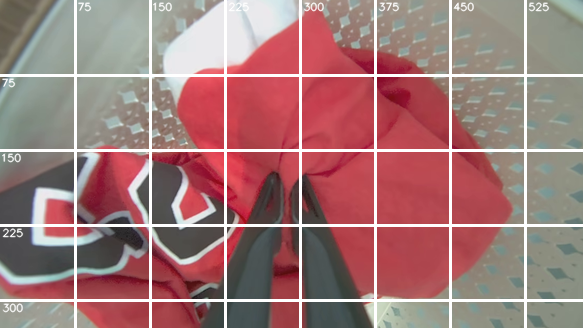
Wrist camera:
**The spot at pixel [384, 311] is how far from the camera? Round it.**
0.18 m.

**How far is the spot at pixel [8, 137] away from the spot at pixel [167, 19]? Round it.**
That's roughly 0.08 m.

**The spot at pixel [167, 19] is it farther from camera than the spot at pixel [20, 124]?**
yep

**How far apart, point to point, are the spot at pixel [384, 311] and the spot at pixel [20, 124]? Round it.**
Straight line: 0.22 m.

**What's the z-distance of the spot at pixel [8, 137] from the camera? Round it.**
0.08 m from the camera.

